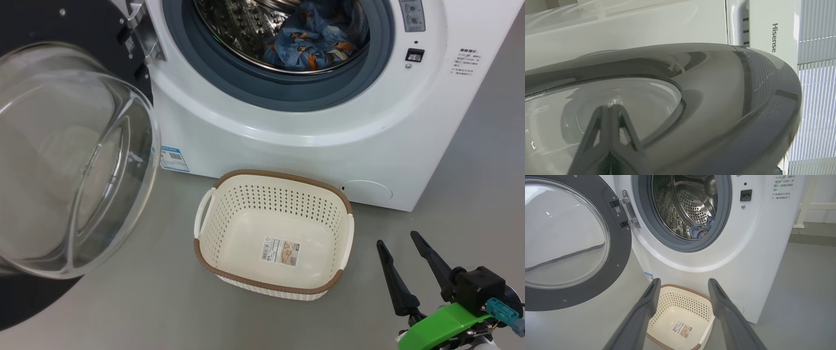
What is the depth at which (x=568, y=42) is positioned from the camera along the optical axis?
421mm

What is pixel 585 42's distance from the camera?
42.4 centimetres

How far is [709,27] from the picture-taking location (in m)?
0.435

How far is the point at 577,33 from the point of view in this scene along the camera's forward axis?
41.5 cm

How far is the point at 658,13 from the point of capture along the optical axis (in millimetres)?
408

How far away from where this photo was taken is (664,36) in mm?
426

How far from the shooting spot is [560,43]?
42.2cm

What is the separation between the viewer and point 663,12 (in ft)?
1.342

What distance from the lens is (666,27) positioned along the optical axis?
42.1 cm
